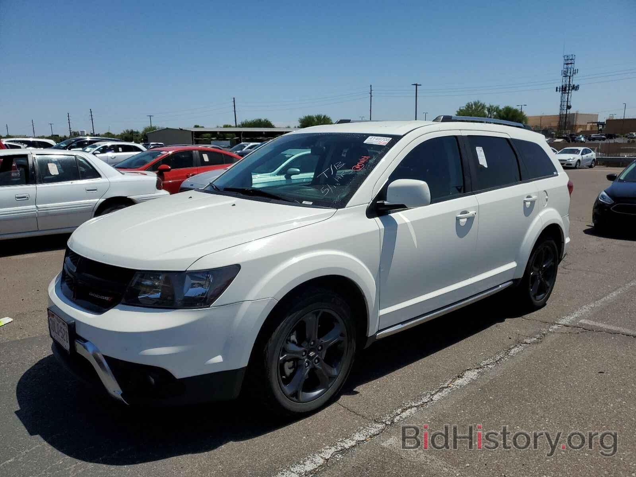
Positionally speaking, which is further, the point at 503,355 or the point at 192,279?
the point at 503,355

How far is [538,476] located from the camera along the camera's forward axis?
275cm

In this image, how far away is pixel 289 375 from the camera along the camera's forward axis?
10.5 feet

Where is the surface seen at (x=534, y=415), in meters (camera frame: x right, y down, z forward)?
(1.37, 1.12, 3.33)

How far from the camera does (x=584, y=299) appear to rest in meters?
5.77

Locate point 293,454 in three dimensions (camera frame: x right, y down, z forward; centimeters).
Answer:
(-14, 119, 290)

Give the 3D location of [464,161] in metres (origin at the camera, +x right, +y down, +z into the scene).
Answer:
(1.20, -0.63, 4.31)

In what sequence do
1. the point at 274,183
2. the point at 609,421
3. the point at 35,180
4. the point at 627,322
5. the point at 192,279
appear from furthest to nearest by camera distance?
the point at 35,180, the point at 627,322, the point at 274,183, the point at 609,421, the point at 192,279

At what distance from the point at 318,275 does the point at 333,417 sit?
932 millimetres

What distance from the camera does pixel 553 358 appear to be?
166 inches

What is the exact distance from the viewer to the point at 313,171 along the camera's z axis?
4.00 metres

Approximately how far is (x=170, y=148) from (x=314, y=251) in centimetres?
1028

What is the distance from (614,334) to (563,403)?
1.63m

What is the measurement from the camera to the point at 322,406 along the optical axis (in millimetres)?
3373

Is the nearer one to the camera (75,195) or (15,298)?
(15,298)

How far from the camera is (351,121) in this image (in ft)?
16.1

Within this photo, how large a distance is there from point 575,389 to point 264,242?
2.45 metres

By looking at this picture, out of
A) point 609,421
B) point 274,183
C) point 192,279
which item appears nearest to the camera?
point 192,279

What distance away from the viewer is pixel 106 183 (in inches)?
331

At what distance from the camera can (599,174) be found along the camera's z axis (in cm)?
2681

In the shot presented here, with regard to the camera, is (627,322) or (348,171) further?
(627,322)

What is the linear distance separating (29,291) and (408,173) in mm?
4637

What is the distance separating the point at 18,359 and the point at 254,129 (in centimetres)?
5938
